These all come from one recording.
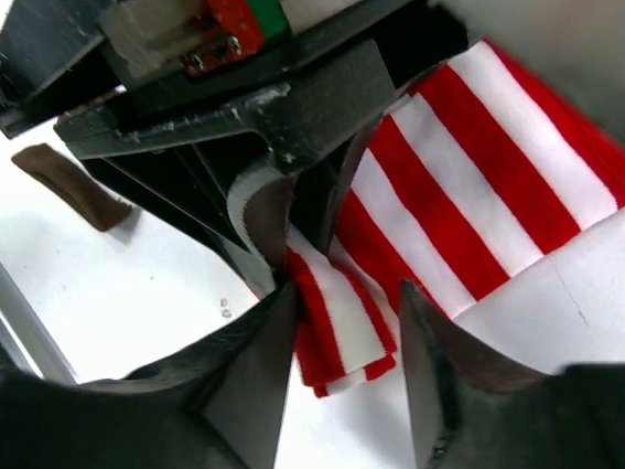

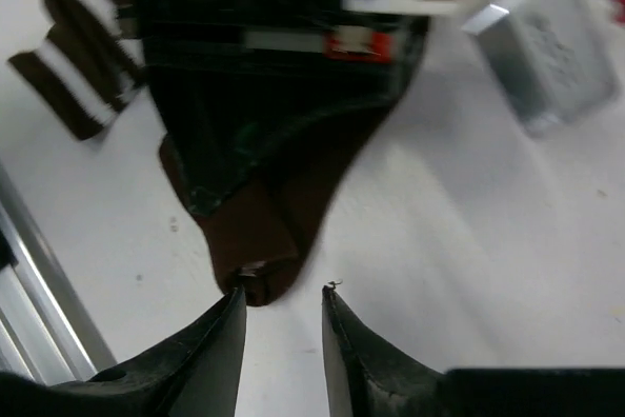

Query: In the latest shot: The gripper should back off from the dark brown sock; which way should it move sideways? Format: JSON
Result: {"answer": "right"}
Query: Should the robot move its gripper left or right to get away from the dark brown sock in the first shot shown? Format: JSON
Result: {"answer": "right"}
